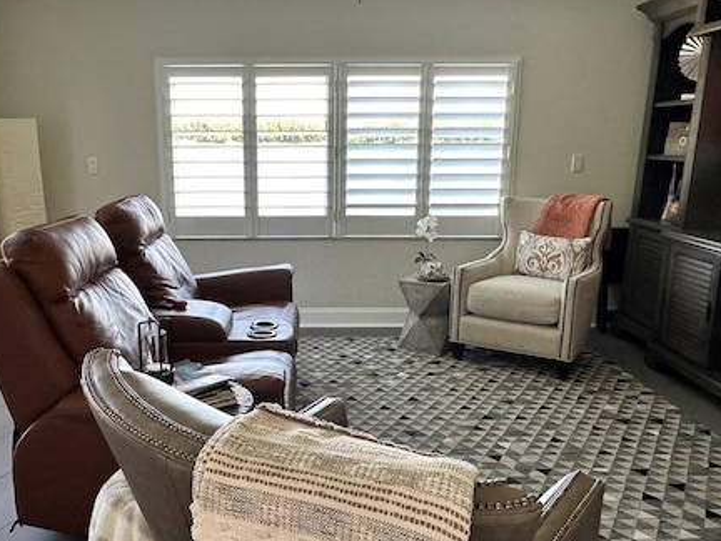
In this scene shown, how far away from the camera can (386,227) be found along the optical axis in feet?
16.2

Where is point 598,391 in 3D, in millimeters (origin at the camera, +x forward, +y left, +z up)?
(3757, -1287, -664)

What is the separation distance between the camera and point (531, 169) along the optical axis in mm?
4950

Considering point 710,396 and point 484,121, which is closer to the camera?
point 710,396

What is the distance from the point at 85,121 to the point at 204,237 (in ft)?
3.82

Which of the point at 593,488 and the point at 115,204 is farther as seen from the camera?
the point at 115,204

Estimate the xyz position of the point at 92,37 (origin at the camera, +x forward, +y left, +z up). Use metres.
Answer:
(4.53, 1.85, 1.61)

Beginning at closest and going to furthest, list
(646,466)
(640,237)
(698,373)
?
1. (646,466)
2. (698,373)
3. (640,237)

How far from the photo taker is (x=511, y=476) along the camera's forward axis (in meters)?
2.69

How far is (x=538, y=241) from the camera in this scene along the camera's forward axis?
14.3 feet

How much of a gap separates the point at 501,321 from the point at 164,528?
10.6ft

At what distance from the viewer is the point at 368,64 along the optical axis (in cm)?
470

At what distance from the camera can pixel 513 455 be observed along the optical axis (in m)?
2.91

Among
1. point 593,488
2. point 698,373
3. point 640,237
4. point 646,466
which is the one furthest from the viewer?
point 640,237

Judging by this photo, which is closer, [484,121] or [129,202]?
[129,202]

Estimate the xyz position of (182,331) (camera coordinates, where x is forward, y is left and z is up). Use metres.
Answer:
(2.90, 0.79, -0.27)

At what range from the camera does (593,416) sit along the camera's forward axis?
3391 mm

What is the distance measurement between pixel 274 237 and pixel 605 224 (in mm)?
2207

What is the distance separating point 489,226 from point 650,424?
2.06 meters

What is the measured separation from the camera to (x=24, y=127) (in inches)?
168

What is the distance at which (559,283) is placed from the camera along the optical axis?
4.14m

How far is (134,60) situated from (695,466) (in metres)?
4.10

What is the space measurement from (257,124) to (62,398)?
10.0 ft
